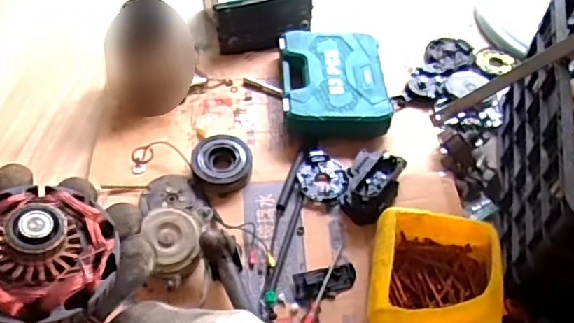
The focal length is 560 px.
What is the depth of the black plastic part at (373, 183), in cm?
93.1
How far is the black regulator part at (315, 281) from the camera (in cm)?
86.0
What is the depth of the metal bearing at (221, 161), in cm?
97.7
